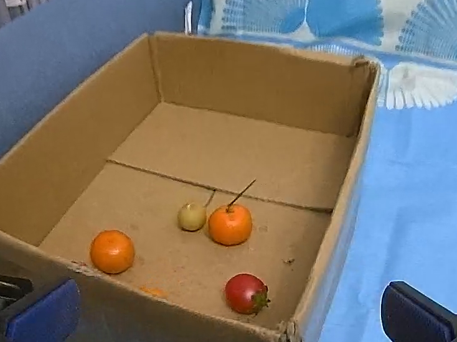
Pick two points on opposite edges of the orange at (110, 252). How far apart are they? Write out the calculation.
Actual size ≈ 3.9 cm
Edges: (89, 252), (134, 252)
Apparent size = 134 - 89 = 45 px
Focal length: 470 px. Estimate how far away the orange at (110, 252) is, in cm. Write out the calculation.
Depth = focal length * actual size / apparent size = 470 * 3.9 / 45 = 40.7 cm
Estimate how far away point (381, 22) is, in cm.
67.9
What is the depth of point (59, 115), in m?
0.429
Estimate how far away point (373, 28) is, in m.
0.688
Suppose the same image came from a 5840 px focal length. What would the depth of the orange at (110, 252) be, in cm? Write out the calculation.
Depth = focal length * actual size / apparent size = 5840 * 3.9 / 45 = 506.1 cm
